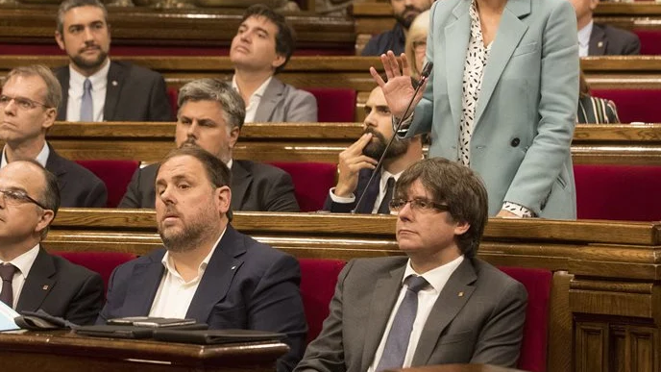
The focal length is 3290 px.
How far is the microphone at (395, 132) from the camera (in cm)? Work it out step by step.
Edges: (430, 61), (356, 212)
True size across the view ≈ 34.3 cm
Size in the image = √((430 − 356)² + (212 − 61)²) = 168 px
Depth = focal length × true size / size in the image = 3290 × 34.3 / 168 = 671.7 cm
